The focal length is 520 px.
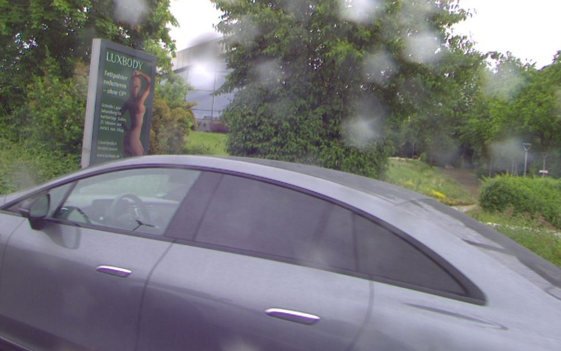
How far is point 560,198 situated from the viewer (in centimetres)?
2907

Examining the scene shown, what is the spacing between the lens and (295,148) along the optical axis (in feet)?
23.7

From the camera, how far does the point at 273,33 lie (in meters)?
6.93

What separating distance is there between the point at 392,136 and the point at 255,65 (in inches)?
93.9

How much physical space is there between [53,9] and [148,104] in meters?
2.88

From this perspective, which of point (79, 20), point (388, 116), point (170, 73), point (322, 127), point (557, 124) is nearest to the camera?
point (322, 127)

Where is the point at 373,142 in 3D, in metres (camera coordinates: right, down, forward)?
(1.38, -0.48, 7.97)

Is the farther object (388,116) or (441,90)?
(388,116)

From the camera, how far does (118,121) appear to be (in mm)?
8308

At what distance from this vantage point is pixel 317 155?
724 cm

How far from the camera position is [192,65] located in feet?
195

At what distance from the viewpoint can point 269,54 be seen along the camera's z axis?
7.49 m

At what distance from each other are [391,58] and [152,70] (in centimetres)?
422

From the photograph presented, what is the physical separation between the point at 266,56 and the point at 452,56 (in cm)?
257

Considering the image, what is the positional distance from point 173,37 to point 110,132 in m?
18.8

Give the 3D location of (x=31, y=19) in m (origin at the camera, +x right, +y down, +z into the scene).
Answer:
(-5.13, -3.09, 10.15)

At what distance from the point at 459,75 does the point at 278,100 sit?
8.44 feet

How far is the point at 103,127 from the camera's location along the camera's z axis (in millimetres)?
8029

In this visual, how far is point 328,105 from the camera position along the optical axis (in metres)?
7.47

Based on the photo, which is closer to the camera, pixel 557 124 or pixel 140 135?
pixel 140 135

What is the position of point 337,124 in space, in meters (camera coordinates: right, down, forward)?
(0.84, -0.75, 7.90)

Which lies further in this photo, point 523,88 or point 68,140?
point 523,88

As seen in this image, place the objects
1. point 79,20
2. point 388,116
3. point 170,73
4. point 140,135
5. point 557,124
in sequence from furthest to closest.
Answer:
point 557,124 > point 170,73 > point 79,20 > point 140,135 > point 388,116
